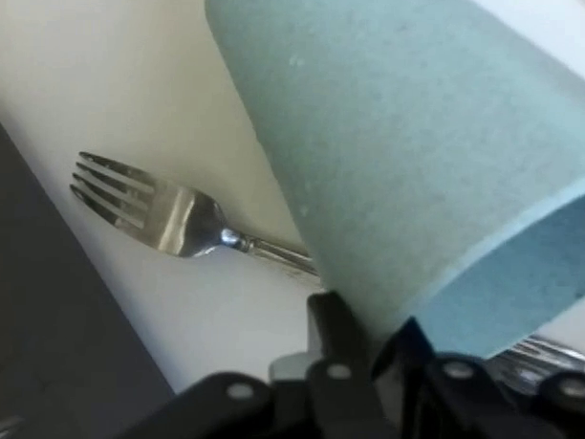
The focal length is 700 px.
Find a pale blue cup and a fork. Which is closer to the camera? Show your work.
Pale blue cup: at (481, 186), depth ≈ 12.8 cm
Fork: at (158, 210), depth ≈ 26.6 cm
Compare the depths: 12.8 < 26.6
Closer: pale blue cup
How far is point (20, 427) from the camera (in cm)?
27.2
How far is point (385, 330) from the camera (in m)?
0.14
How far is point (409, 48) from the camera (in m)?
0.15
